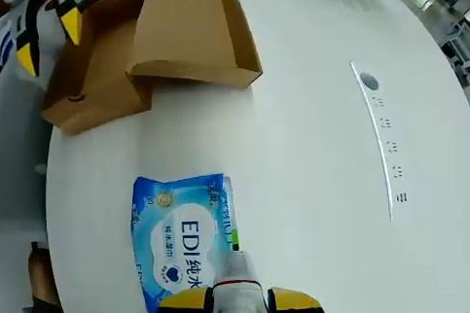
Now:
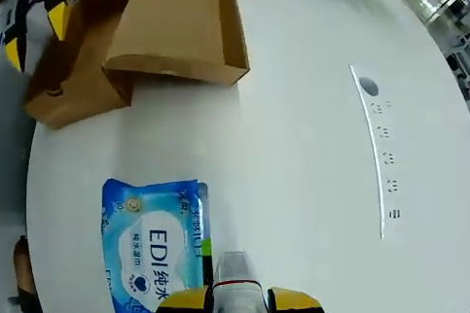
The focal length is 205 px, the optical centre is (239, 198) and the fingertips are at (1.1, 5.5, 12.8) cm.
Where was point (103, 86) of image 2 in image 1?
[123, 91]
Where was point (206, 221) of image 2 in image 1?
[232, 212]
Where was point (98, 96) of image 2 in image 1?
[117, 101]
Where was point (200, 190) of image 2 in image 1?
[225, 183]
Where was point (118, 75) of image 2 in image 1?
[140, 80]
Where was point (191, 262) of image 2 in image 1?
[222, 250]
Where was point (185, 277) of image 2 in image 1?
[217, 264]
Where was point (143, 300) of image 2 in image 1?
[176, 290]
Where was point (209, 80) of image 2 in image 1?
[223, 82]
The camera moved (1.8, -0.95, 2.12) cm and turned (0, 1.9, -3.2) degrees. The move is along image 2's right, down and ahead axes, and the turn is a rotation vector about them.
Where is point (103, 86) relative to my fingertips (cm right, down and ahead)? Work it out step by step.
Match in image 1: (123, 91)
Lens distortion: too large to triangulate
Depth ≈ 16.8 cm
Right of the camera ≈ -15.3 cm
Down from the camera ≈ -12.7 cm
Offset = (right, down, depth) - fingertips = (-15.3, -12.7, 16.8) - (1.1, 5.5, 12.8) = (-16.4, -18.2, 4.0) cm
Would the fingertips close on that exact spot? no
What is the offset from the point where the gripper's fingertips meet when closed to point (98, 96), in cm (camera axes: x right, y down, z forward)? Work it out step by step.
Match in image 1: (117, 101)
Lens distortion: too large to triangulate
Depth ≈ 18.4 cm
Right of the camera ≈ -17.2 cm
Down from the camera ≈ -12.5 cm
Offset = (right, down, depth) - fingertips = (-17.2, -12.5, 18.4) - (1.1, 5.5, 12.8) = (-18.3, -18.0, 5.6) cm
Would the fingertips close on that exact spot? no
